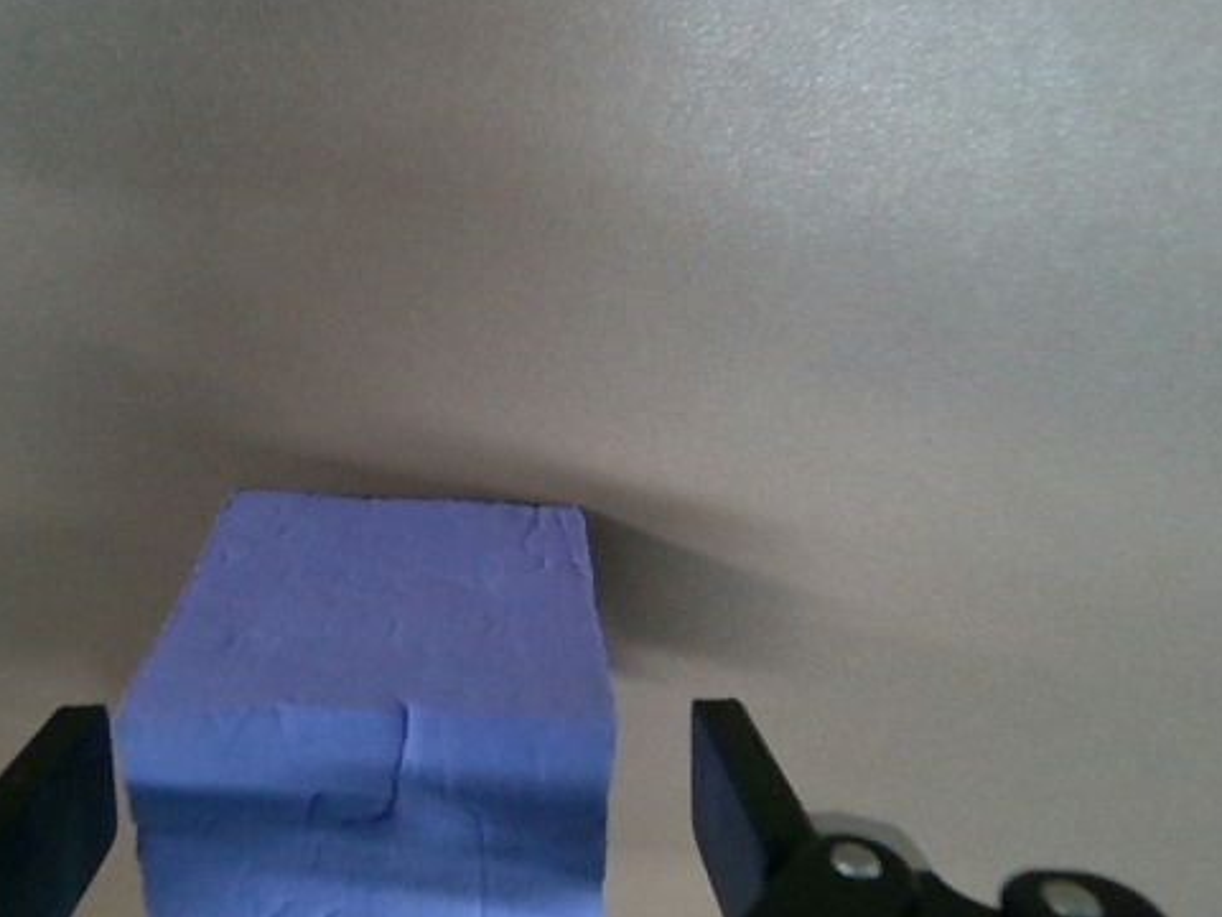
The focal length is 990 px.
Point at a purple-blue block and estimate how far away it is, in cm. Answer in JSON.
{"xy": [370, 714], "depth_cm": 11.9}
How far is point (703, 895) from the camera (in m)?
0.19
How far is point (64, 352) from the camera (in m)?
0.17
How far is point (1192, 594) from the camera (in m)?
0.17
